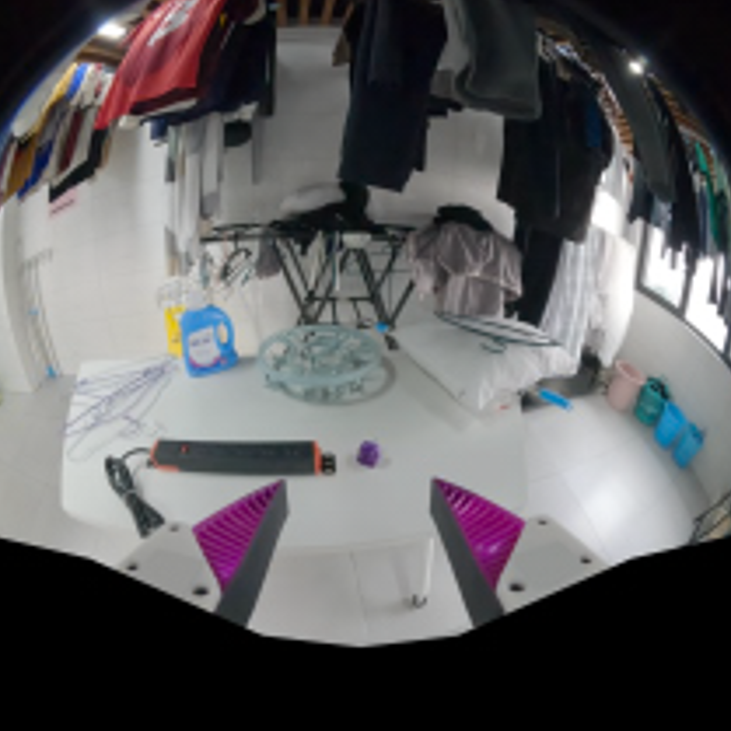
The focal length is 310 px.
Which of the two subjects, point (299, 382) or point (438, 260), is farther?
point (438, 260)

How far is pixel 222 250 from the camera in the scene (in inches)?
46.75

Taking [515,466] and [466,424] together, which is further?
[466,424]

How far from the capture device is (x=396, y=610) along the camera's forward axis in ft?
2.868

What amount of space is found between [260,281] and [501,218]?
1.683 metres

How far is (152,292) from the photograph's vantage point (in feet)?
5.277

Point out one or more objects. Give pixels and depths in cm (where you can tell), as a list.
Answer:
- white tabletop (494, 428): 66.3 cm
- black power strip (250, 456): 48.8 cm
- black cable (131, 494)

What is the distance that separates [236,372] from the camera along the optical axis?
79.6 centimetres

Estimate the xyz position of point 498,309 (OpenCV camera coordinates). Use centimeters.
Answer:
(65.3, -27.6, 139.0)

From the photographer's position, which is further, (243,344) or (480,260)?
(243,344)

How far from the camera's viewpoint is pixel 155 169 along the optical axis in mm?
1201

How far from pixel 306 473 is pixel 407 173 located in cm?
58.9

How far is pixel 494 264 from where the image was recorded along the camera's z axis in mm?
1300

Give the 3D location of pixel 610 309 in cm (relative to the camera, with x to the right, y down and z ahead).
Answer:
(195.5, -45.3, 180.8)

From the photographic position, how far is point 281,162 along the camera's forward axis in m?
1.386

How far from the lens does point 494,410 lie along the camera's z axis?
72.0 centimetres

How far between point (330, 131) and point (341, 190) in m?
0.468

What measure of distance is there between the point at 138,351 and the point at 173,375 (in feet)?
5.023
